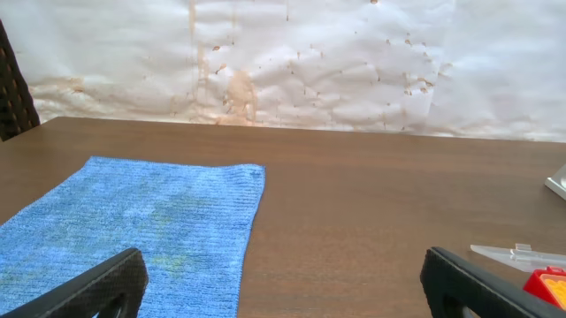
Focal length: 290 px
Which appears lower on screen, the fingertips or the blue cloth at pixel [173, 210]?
The fingertips.
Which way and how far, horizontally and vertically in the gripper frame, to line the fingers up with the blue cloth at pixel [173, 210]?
Left: 14.8 cm, down: 14.9 cm.
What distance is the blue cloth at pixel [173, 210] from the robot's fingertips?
30.5 cm.
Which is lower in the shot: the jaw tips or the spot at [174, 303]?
The spot at [174, 303].
